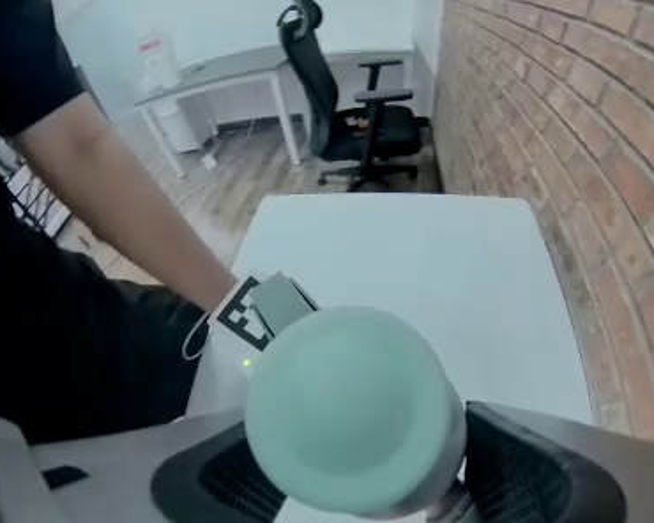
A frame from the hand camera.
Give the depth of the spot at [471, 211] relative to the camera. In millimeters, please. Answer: 481 mm
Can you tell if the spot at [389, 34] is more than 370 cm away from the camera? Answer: No
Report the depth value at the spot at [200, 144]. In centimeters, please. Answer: 263.3 cm
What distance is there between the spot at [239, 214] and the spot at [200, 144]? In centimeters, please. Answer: 137.0 cm
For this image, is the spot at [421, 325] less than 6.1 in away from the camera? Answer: No
